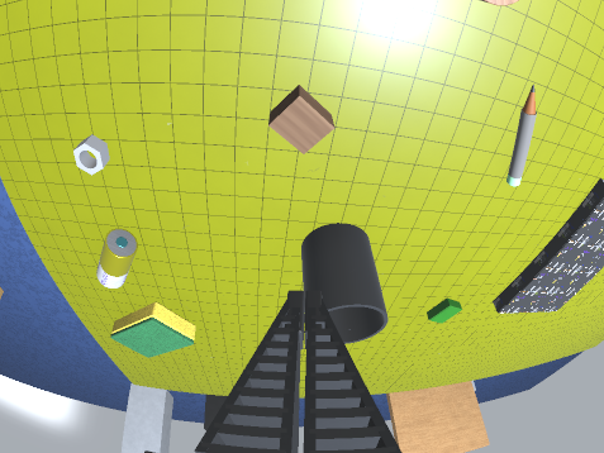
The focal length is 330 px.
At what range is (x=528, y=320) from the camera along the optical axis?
0.491 metres

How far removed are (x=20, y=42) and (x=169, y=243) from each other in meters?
0.225

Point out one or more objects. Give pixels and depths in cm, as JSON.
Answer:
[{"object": "battery", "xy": [117, 257], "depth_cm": 26.9}, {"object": "nut", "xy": [86, 158], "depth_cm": 22.7}, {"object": "block", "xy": [300, 119], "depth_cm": 20.1}, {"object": "marker", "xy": [522, 139], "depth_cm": 22.1}, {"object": "mug", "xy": [345, 280], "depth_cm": 24.9}]

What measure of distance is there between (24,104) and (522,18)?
0.384 m

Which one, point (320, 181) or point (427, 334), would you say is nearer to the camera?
point (320, 181)

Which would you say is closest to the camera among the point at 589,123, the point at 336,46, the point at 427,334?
the point at 336,46

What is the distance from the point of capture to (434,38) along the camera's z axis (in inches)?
7.09

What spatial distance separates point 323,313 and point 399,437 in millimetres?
1907

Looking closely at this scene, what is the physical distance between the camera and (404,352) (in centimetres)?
51.1

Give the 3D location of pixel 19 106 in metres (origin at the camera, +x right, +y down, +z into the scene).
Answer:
(-0.236, -0.093, 0.192)

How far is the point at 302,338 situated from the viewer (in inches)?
5.02

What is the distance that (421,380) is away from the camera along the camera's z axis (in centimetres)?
63.7

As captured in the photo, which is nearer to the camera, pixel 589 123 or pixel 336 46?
pixel 336 46

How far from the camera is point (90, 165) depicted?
0.228m

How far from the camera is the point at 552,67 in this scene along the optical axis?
0.608 ft

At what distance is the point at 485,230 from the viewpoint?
31.1 centimetres

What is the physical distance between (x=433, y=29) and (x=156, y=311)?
39.5 centimetres

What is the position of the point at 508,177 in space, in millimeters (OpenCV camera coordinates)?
(184, -42, 254)
